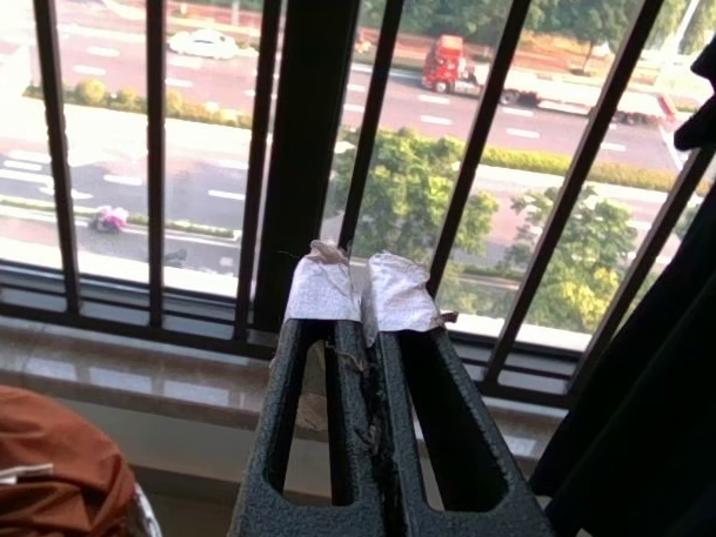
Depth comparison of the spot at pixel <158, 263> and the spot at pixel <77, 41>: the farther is the spot at pixel <158, 263>.
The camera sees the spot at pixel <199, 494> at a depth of 128 cm.
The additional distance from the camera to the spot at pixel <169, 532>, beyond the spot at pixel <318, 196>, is 22 cm.
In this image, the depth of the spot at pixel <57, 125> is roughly 93 cm.
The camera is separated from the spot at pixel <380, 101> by 89 cm.
